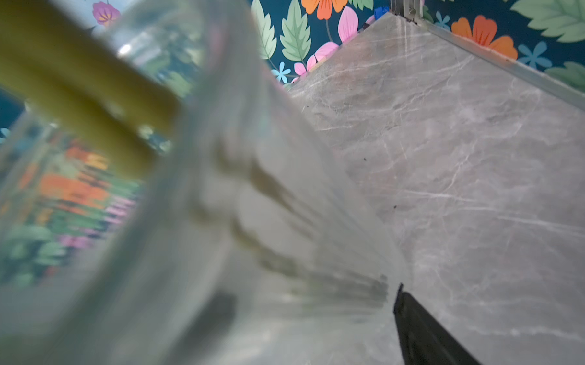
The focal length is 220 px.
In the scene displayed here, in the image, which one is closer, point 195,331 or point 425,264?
point 195,331

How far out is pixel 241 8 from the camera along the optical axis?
0.284 m

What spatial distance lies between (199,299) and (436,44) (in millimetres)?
349

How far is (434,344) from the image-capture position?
0.065 m

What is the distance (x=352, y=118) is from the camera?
10.31 inches

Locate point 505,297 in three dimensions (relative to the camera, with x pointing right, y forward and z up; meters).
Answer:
(0.145, 0.141, -0.074)

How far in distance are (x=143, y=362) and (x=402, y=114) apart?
29.9 cm

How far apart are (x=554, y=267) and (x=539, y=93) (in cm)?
14.2

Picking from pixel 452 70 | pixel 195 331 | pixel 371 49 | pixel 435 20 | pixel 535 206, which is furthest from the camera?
pixel 435 20

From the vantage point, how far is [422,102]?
226 millimetres

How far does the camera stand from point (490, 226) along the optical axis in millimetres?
159

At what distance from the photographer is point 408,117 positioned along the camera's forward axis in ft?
0.745

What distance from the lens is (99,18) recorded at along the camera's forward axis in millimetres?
251

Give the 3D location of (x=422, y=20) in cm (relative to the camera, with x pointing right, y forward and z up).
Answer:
(21.2, 33.9, 24.7)

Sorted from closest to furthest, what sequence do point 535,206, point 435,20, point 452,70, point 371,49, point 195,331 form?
point 195,331 < point 535,206 < point 452,70 < point 371,49 < point 435,20

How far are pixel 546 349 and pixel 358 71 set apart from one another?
11.63 inches

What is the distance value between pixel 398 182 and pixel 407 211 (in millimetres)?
28

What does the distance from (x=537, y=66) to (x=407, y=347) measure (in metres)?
0.329

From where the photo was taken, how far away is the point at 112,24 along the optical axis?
258 millimetres

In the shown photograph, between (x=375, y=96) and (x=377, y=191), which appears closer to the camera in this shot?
(x=377, y=191)

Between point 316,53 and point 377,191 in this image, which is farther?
point 316,53

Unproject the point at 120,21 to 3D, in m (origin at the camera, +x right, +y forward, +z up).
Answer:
(-0.195, 0.259, 0.172)

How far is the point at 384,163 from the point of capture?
21.9cm
